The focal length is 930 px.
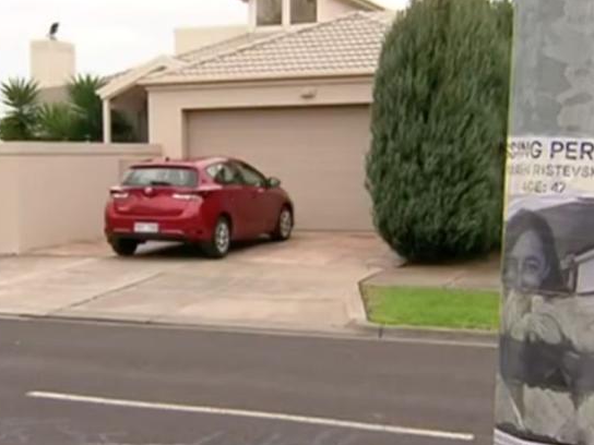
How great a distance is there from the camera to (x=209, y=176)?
1617 centimetres

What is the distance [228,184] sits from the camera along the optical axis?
1664cm

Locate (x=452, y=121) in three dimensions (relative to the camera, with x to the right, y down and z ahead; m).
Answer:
(2.40, -1.57, 14.68)

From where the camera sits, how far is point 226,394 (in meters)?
7.45

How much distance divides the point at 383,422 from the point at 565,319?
4.79 meters

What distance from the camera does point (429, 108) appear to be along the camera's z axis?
14.8m

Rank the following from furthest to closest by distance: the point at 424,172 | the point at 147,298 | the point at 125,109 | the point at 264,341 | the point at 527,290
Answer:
the point at 125,109, the point at 424,172, the point at 147,298, the point at 264,341, the point at 527,290

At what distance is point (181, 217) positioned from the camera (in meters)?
15.6

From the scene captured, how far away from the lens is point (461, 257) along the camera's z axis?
15688mm

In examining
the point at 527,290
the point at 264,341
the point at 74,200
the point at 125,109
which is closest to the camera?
the point at 527,290

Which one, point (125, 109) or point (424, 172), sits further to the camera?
point (125, 109)

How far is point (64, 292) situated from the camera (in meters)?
13.0

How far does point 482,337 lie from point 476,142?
5.38 metres

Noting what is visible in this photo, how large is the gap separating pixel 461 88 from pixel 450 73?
0.29 meters

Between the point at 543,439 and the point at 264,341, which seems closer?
the point at 543,439

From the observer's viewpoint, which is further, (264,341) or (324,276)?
(324,276)

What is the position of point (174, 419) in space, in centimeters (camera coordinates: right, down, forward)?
(-88, 141, 668)

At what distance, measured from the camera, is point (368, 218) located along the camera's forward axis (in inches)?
796

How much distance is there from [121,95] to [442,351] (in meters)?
15.6

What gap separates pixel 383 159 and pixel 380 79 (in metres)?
1.31

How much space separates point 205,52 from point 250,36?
243 cm

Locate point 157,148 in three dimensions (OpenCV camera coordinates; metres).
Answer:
(-3.18, -1.68, 21.16)

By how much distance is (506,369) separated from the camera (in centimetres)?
219
